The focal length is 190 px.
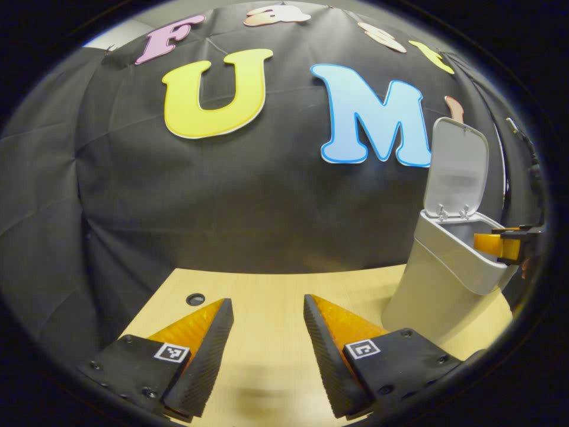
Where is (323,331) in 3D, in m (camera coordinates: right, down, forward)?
(0.025, 0.076, 0.088)

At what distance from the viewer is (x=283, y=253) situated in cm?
53.6

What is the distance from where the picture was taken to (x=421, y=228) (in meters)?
0.270

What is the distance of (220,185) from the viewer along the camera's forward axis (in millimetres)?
462

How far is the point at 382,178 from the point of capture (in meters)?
0.455

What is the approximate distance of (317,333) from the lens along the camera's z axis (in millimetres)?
92

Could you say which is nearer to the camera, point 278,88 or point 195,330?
point 195,330

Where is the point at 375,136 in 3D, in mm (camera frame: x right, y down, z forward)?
(237, -222, 408)

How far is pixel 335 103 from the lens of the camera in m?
0.387

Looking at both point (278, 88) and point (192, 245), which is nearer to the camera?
point (278, 88)

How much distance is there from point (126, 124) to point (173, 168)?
0.276m

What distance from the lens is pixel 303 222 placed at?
497 mm

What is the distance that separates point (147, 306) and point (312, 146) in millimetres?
684

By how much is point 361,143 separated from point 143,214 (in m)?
0.670

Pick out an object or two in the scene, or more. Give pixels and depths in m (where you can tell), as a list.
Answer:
- wooden table [265, 290]: 0.512 m
- bin [443, 284]

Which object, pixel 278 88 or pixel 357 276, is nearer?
pixel 278 88

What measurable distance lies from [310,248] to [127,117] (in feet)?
2.472

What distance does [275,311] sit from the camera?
428 millimetres
